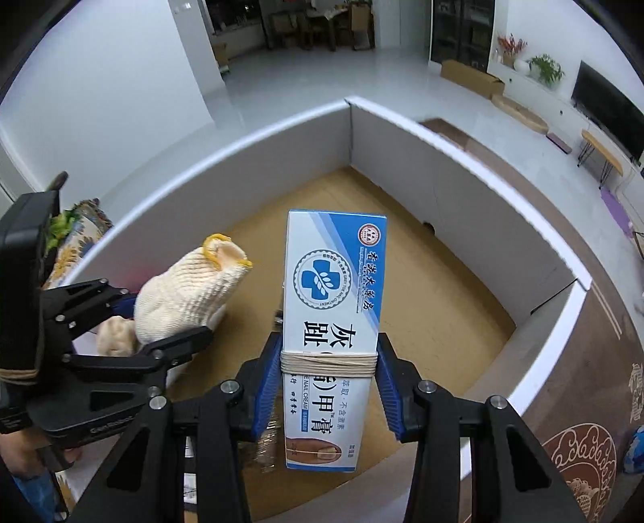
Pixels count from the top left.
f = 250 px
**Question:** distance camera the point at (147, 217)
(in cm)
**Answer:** 21.3 cm.

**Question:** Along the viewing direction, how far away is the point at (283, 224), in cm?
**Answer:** 29.0 cm.

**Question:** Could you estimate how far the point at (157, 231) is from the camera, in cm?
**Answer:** 23.2 cm.

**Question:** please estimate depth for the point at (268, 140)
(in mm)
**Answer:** 237 mm.

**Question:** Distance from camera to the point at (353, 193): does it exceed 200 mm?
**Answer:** Yes.

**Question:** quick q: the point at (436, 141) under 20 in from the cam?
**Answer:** Yes.

